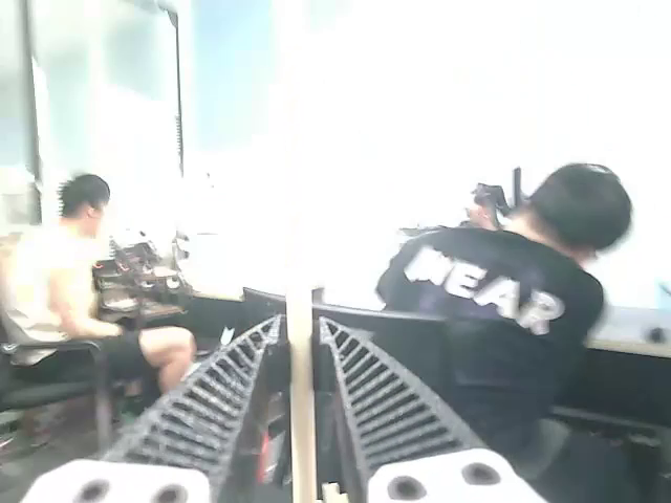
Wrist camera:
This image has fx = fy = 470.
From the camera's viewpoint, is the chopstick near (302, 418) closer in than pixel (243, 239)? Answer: Yes.
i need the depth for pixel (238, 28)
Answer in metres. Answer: 2.694 metres.
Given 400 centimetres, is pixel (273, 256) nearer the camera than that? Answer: Yes.
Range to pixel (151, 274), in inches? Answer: 81.3 inches.
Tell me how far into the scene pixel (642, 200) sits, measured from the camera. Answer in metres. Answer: 1.690 metres.
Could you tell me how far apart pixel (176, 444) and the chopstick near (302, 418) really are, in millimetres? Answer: 52 millimetres.
